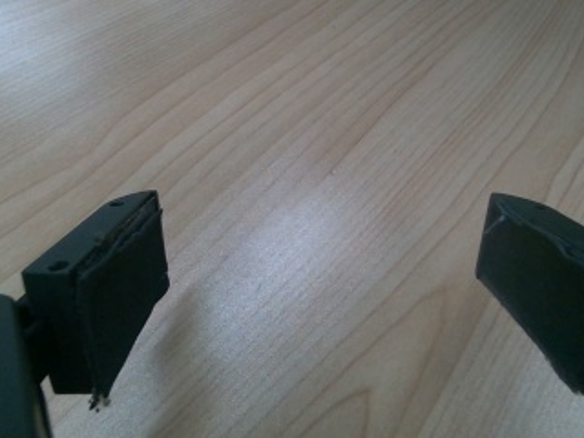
From the lens, pixel (283, 271) is about 12.5 cm away.
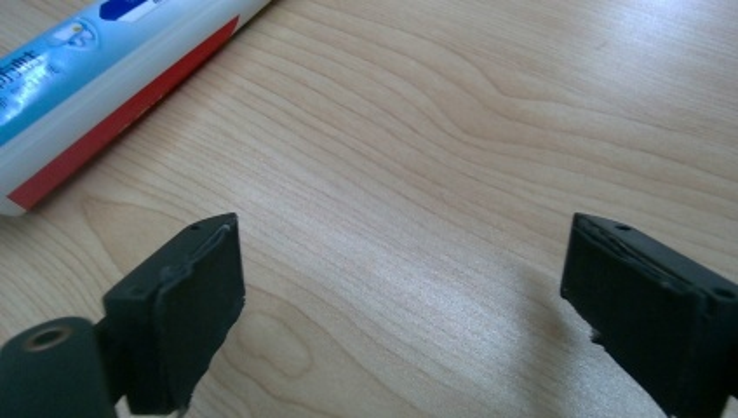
From the lens, pixel (187, 338) is about 6.7 cm away.
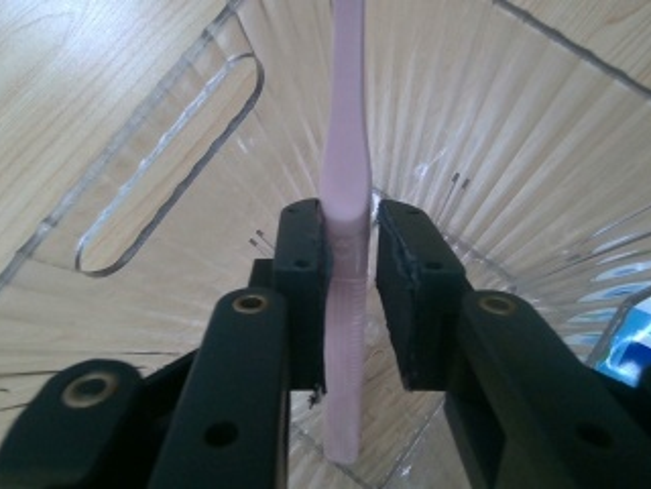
From the lens, pixel (9, 255) is about 20.2 cm away.
